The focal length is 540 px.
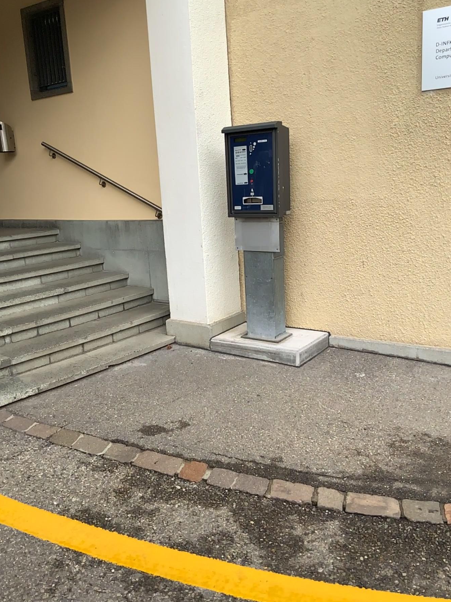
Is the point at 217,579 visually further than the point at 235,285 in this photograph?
No

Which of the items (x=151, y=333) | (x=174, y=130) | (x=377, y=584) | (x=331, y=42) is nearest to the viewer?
(x=377, y=584)

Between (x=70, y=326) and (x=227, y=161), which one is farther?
(x=70, y=326)

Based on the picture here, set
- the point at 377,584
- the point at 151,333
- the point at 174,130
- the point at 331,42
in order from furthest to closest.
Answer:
the point at 151,333 → the point at 174,130 → the point at 331,42 → the point at 377,584

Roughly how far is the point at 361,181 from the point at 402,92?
0.66m

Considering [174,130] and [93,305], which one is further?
[93,305]

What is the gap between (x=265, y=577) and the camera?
203 cm

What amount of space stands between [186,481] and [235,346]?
1.82 meters

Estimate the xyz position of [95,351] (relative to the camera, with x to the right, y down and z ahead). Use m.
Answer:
(-1.02, 0.40, 4.23)

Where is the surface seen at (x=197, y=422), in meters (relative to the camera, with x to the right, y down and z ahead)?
(-0.17, 0.73, 3.23)

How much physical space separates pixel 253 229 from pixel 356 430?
173cm

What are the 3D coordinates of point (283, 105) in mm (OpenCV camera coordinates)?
(457, -1542, 4221)

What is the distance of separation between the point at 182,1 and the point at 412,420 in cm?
333

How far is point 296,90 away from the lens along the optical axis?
4.13 m

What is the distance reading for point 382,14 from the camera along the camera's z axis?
3690 mm

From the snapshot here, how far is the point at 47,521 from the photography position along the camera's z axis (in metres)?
2.39

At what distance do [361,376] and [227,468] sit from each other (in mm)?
1435

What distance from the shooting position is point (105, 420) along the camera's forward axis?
330 cm

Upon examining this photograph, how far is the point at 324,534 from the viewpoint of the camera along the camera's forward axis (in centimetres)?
229

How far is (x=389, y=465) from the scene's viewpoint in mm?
2719

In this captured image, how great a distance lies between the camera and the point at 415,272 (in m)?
3.96

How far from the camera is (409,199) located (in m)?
3.86

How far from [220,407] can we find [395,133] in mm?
2271
